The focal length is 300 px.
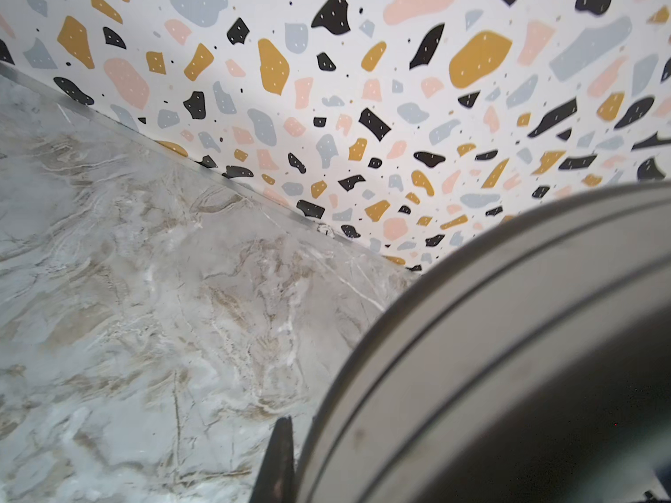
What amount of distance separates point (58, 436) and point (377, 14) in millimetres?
521

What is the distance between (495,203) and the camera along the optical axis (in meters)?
0.569

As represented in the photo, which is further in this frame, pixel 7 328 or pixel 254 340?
pixel 254 340

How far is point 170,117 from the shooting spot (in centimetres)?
44.1

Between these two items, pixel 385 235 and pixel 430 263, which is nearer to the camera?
pixel 385 235

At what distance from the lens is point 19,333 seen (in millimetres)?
258

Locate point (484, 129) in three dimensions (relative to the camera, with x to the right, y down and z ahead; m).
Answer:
(0.211, -0.163, 0.464)

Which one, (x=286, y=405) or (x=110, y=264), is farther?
(x=286, y=405)

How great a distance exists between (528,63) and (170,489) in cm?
60.5

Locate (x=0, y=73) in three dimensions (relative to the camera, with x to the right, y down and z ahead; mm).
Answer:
(-452, -226, 369)

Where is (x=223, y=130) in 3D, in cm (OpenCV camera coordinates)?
(-17.9, -17.6, 46.0)

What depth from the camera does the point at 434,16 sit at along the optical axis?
14.13 inches

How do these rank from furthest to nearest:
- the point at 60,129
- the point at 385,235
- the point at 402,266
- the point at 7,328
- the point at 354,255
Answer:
the point at 402,266, the point at 385,235, the point at 354,255, the point at 60,129, the point at 7,328

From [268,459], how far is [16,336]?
1.143ft

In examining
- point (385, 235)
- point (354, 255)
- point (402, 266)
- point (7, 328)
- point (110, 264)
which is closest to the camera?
point (7, 328)

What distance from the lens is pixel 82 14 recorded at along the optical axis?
1.119 feet

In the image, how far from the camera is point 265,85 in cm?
41.0

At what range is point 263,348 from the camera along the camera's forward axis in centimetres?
40.0

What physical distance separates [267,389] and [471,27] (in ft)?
1.557

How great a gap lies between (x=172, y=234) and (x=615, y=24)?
571 mm

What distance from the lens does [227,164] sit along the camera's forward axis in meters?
0.507

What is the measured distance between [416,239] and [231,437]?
1.608ft

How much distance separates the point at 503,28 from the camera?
37.0 cm
